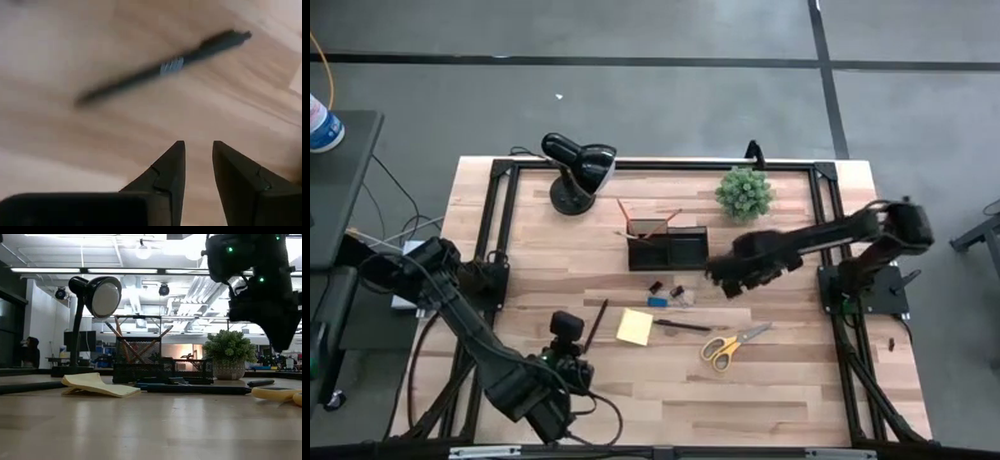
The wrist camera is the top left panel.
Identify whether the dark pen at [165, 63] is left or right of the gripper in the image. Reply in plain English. Left, I think.
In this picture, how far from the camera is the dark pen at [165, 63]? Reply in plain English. It's roughly 15.9 cm from the lens.
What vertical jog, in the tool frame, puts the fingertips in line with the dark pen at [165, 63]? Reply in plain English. The dark pen at [165, 63] is 3.7 cm up.
